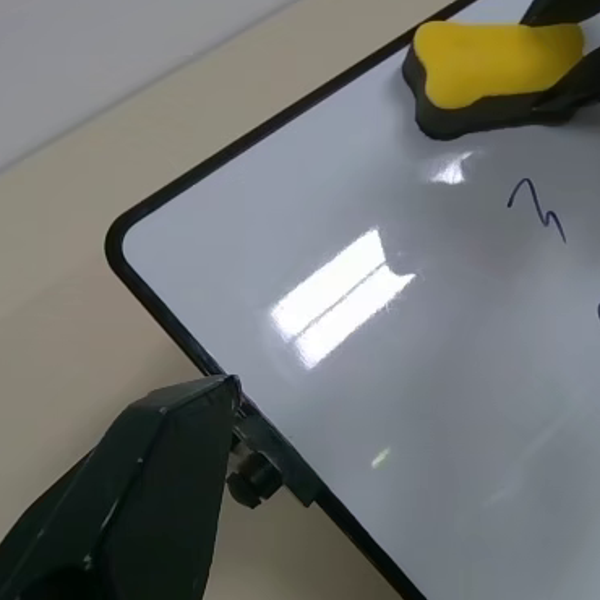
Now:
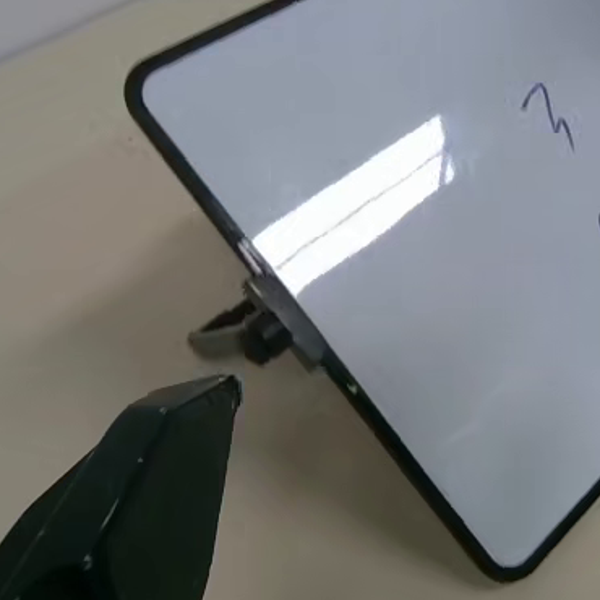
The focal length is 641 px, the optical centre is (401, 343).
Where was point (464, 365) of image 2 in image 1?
[462, 484]
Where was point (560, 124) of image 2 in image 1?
[549, 216]
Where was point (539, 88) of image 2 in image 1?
[525, 183]
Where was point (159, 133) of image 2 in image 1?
[137, 281]
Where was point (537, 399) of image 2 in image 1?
[543, 512]
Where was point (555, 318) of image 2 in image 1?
[556, 422]
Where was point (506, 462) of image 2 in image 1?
[513, 583]
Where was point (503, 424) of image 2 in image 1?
[507, 542]
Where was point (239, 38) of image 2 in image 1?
[212, 173]
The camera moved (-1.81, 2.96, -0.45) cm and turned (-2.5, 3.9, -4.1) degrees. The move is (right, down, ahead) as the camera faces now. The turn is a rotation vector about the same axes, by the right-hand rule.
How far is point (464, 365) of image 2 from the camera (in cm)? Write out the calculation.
Match in image 1: (462, 484)
Lens distortion: small
Without the rotation = (462, 484) rotated by (2.5, -3.9, 4.1) degrees = (409, 457)
Disparity in y = 457 - 365 = 92 px
Pixels from centre = 457 - 343 = 114 px
Depth = (focal length · move down - pixels from centre · move ahead) / disparity = (641 · 2.96 - 114 · (-0.45)) / 92 = (1897.36 - (-51.3)) / 92 = 1948.66 / 92 = 21.2 cm
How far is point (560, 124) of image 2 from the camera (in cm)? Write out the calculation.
Match in image 1: (549, 216)
Lens distortion: small
Without the rotation = (549, 216) rotated by (2.5, -3.9, 4.1) degrees = (514, 198)
Disparity in y = 198 - 124 = 74 px
Pixels from centre = 198 - 343 = -145 px
Depth = (focal length · move down - pixels from centre · move ahead) / disparity = (641 · 2.96 - (-145) · (-0.45)) / 74 = (1897.36 - 65.25) / 74 = 1832.11 / 74 = 24.8 cm
